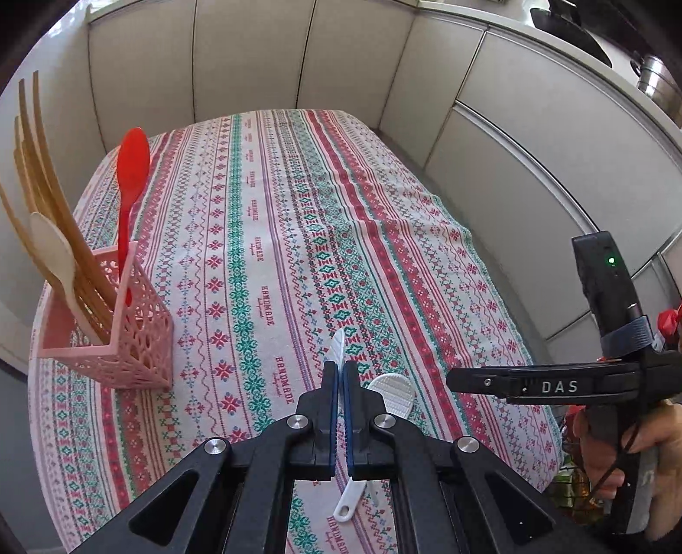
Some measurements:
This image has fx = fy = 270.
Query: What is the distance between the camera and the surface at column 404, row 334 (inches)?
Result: Close to 10.0 inches.
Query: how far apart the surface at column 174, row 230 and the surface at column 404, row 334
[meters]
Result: Around 0.291 meters, point to point.
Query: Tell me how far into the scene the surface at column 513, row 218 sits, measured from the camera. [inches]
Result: Roughly 24.9 inches from the viewpoint.
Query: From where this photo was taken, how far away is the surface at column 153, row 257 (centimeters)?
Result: Somewhere near 24.8 centimeters.
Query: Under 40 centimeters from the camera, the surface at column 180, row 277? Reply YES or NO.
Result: YES.
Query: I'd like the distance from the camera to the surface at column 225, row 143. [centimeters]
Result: Somewhere near 40.8 centimeters.
